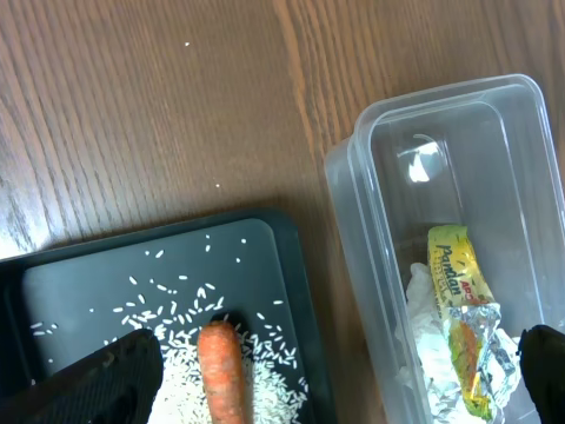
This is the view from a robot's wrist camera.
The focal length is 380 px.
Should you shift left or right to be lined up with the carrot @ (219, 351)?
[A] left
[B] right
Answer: A
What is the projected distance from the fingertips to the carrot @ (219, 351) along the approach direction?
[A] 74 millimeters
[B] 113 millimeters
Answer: B
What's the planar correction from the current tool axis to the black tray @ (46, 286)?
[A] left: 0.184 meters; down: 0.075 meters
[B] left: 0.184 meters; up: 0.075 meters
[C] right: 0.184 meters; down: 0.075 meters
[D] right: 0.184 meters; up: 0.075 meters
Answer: A
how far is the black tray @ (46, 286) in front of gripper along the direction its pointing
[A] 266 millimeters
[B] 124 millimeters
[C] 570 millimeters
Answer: B
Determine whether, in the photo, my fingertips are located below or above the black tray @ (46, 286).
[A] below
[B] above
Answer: A
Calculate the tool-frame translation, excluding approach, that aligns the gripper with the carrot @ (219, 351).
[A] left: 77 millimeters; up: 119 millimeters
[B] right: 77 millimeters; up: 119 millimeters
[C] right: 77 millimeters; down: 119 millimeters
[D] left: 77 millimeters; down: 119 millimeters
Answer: D
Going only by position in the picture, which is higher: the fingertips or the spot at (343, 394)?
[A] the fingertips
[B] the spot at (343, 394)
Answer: A
